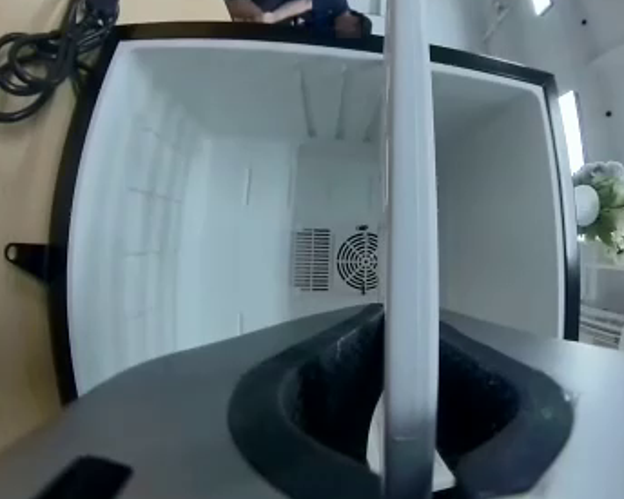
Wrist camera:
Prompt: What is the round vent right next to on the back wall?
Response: The round vent is next to a rectangular grille of slots.

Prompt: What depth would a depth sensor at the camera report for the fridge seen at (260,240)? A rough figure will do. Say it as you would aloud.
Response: Four hundred two millimetres.

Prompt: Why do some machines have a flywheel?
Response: A flywheel stores rotational energy and helps keep the machine's speed steady.

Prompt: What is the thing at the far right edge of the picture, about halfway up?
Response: Flowers with green leaves

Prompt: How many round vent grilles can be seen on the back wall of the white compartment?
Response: There is one round vent grille.

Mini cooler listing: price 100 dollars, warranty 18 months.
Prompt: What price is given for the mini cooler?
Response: The mini cooler is priced at 100 dollars.

